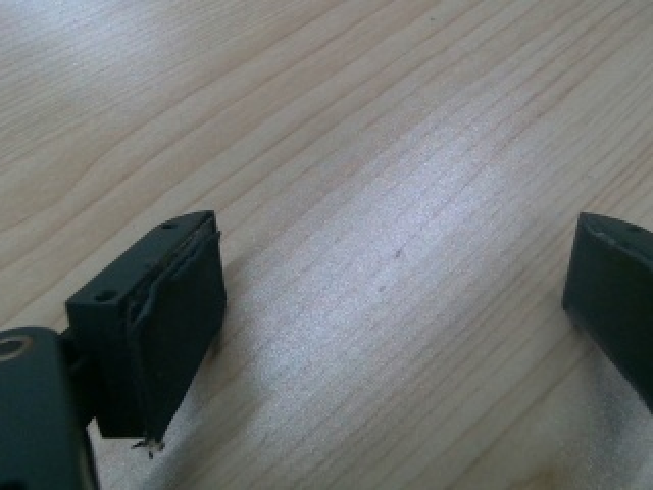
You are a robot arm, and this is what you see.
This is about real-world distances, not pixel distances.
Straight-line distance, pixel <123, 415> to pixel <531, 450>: 7.7 centimeters.
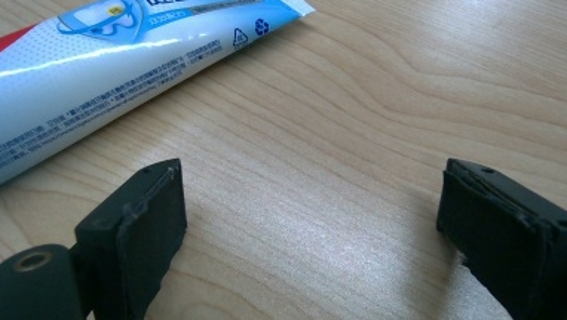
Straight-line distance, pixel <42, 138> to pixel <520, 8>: 20.6 centimeters.
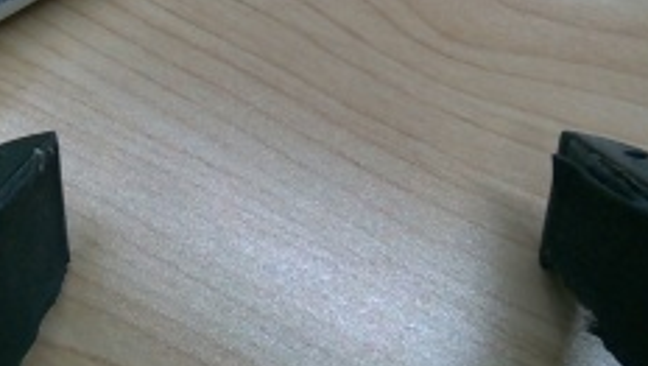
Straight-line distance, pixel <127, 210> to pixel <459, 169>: 6.1 centimeters.
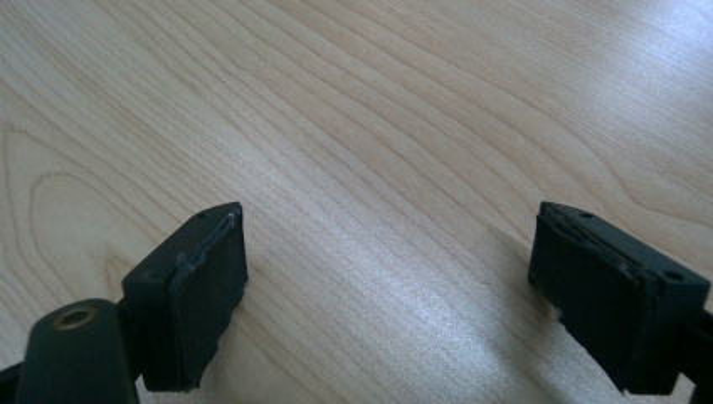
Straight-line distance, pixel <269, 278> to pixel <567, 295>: 7.4 centimeters.
